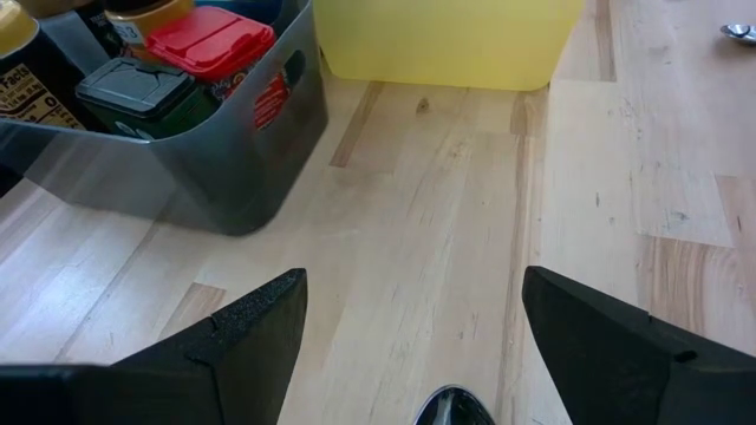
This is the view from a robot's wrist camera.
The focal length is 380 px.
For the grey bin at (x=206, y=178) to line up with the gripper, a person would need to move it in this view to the right.
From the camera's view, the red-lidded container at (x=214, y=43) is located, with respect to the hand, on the left.
